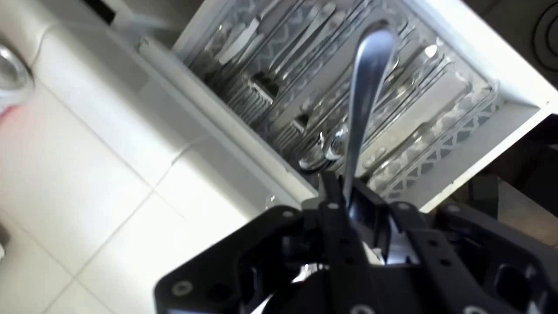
Input: Tell me the distance from the camera to the surface at (301, 16). Answer in a sentence.
Output: In this image, the depth of the surface at (301, 16) is roughly 441 mm.
Input: Tell me if the surface at (347, 213) is nearer to the camera than 95 mm.
Output: nope
Input: The surface at (513, 32) is how far from the camera? Answer in a sentence.
Output: The distance from the camera to the surface at (513, 32) comes out to 962 mm.
Input: So how far is the surface at (487, 70) from the surface at (301, 16)? Answer in a sentence.
Output: A straight line from the surface at (487, 70) to the surface at (301, 16) would be 242 mm long.
